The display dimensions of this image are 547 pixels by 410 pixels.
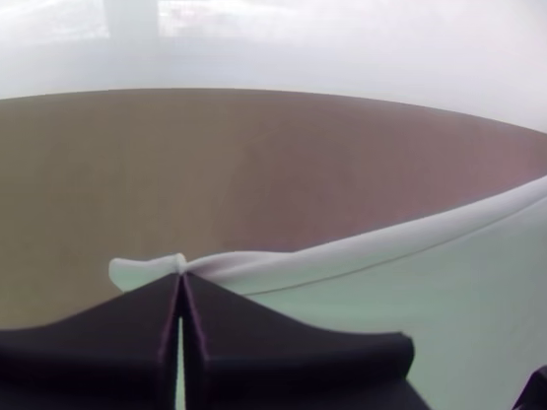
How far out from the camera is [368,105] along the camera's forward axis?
1.076 ft

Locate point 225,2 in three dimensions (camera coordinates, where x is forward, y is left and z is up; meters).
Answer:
(0.434, 0.054, 0.297)

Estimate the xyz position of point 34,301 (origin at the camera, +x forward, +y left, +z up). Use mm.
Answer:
(198, 171, -75)

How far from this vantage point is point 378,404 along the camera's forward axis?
1.79 inches

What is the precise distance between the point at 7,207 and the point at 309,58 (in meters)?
0.53

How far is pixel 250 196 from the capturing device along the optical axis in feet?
0.87

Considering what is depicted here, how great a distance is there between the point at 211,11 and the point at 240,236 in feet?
1.21

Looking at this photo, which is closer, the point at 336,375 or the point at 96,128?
the point at 336,375

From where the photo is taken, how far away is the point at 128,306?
0.06 m

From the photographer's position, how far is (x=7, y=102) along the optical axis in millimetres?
232

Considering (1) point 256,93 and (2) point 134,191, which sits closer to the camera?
(2) point 134,191

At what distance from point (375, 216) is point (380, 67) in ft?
1.43

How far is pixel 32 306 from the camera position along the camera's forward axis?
196mm

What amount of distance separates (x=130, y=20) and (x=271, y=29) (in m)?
0.22

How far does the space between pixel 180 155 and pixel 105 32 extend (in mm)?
339

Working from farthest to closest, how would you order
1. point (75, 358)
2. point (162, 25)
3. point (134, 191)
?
point (162, 25), point (134, 191), point (75, 358)

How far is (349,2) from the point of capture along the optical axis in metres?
0.46

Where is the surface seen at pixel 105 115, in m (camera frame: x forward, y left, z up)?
(0.254, 0.138, 0.076)

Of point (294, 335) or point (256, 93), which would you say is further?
point (256, 93)

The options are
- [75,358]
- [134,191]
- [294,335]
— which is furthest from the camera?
[134,191]

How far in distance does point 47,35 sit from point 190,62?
0.823ft

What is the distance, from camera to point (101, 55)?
47.7cm

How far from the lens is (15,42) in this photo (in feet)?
1.26
